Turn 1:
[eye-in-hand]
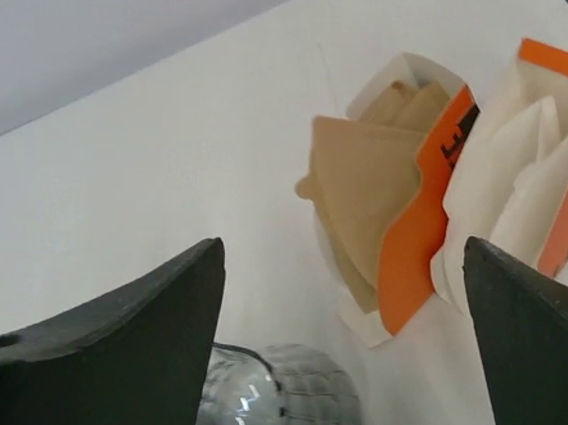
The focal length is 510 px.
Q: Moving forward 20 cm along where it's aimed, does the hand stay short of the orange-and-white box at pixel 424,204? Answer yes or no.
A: No.
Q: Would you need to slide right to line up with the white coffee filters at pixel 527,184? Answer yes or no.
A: Yes.
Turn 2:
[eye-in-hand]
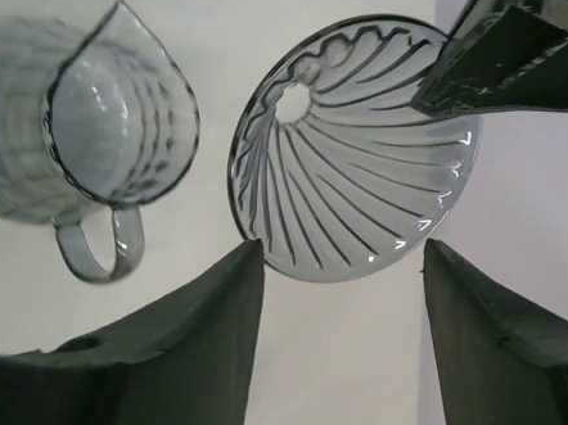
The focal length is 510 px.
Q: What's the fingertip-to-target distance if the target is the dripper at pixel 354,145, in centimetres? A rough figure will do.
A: 8 cm.
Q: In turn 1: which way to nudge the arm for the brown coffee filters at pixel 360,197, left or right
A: Right.
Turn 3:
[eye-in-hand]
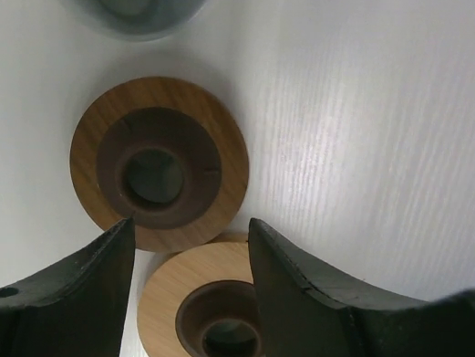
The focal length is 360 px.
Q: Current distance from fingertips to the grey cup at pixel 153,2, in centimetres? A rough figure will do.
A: 11 cm.
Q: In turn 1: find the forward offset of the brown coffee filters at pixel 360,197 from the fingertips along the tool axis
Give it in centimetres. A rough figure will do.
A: 9 cm.
